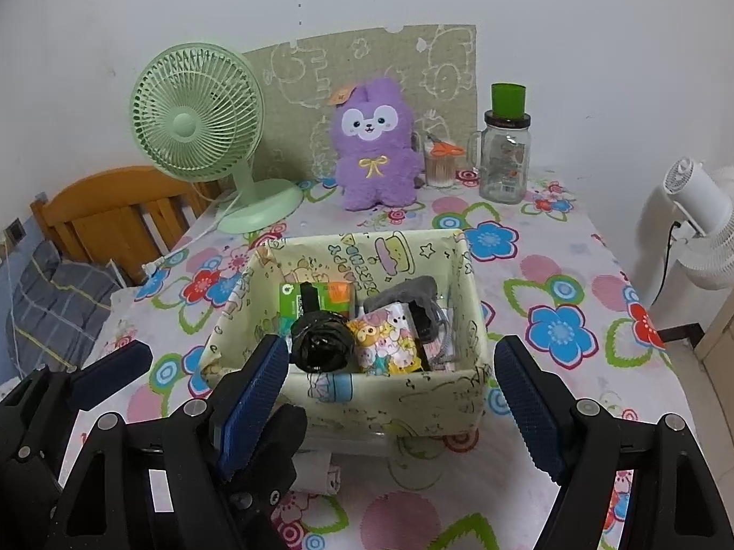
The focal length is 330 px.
(1) To make space for a caption beside the purple plush rabbit, away from the green desk fan, should the image be padded on the right or left edge?
Solution: right
(2) If I exchange the positions of the green desk fan and the purple plush rabbit, which way does the purple plush rabbit travel in this photo, right or left?
Solution: left
